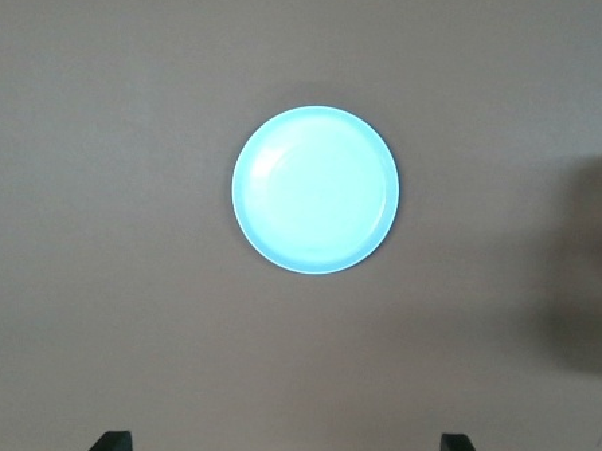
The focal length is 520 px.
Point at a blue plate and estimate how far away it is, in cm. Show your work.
Location: (316, 176)
Endpoints: (315, 106), (315, 273)
Apparent size = 273 - 106 = 167 px
Actual size ≈ 18.4 cm
Distance = focal length · actual size / apparent size = 520 · 18.4 / 167 = 57.3 cm
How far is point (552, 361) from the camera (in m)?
0.616
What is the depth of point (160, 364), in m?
0.628
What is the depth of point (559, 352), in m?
0.615
